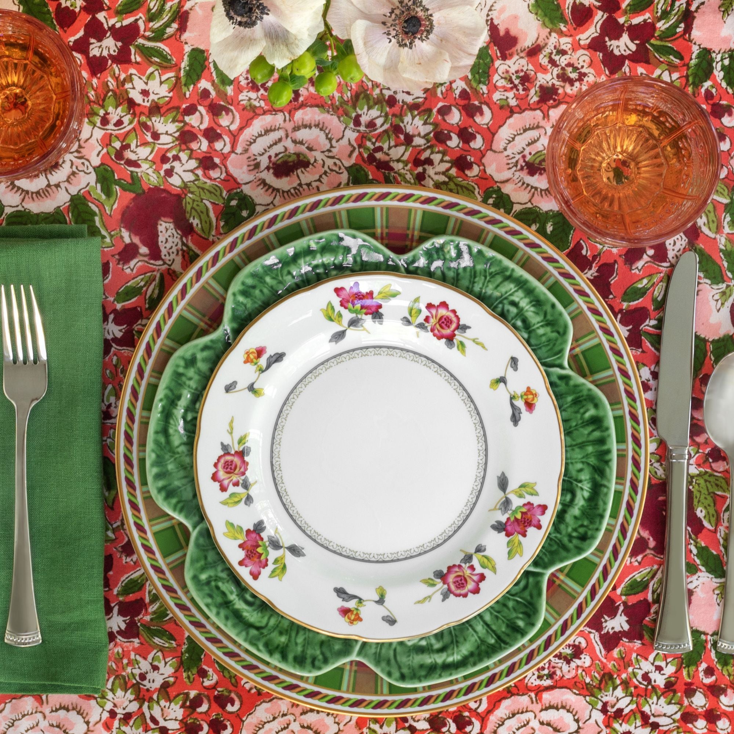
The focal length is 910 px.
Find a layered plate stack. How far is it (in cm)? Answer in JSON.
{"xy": [381, 452], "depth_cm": 52.6}
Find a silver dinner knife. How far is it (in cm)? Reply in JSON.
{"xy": [676, 448], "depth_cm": 53.2}
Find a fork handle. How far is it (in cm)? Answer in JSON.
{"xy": [20, 558], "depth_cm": 51.5}
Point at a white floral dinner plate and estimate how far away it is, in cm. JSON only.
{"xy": [379, 457], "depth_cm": 52.6}
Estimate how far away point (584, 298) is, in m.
0.515
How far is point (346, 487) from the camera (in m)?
0.524
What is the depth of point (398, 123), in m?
0.537
